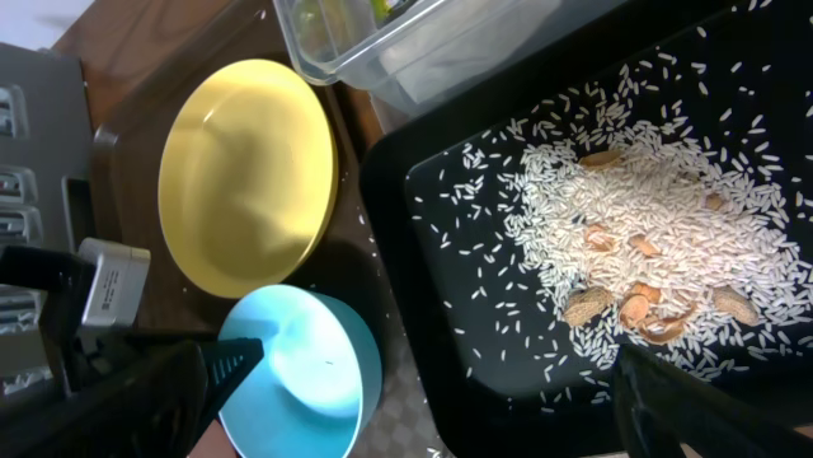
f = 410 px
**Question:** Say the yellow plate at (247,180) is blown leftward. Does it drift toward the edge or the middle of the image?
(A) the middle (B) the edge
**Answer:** (B) the edge

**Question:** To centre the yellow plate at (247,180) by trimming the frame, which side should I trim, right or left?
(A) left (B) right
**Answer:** (B) right

